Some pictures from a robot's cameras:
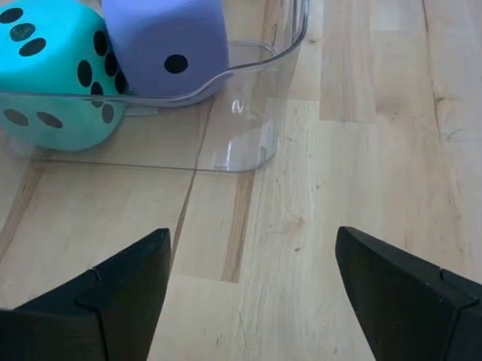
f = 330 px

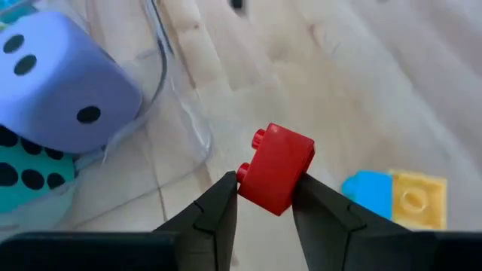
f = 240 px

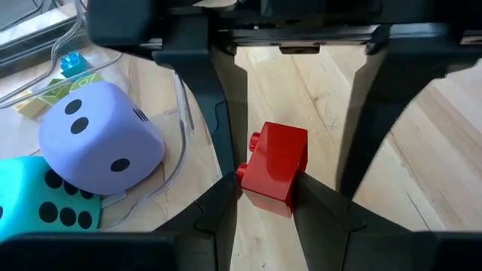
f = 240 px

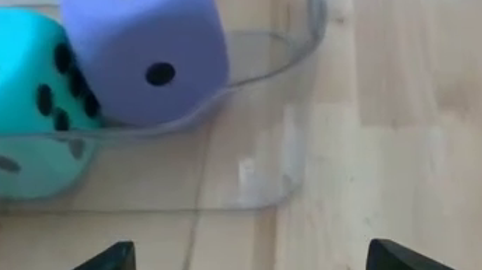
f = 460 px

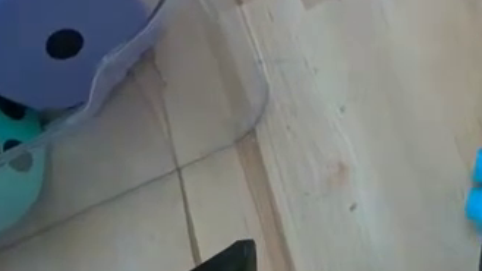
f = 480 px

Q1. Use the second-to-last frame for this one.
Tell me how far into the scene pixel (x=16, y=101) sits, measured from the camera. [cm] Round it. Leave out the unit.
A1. 21

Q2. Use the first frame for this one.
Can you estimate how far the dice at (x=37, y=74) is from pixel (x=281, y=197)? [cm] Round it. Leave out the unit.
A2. 17

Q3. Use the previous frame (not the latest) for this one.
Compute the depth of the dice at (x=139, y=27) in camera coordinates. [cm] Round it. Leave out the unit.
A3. 23

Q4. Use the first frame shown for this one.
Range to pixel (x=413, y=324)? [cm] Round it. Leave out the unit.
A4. 7

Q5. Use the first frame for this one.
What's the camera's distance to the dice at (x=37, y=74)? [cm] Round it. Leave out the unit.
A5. 19

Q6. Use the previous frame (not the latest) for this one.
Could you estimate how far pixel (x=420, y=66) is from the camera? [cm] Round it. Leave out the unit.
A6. 29

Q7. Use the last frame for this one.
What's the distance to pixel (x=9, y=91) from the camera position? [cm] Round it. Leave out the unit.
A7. 25

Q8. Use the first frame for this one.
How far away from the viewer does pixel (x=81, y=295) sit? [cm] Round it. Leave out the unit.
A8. 6

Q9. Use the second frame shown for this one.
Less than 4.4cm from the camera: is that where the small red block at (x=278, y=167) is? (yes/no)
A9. No.

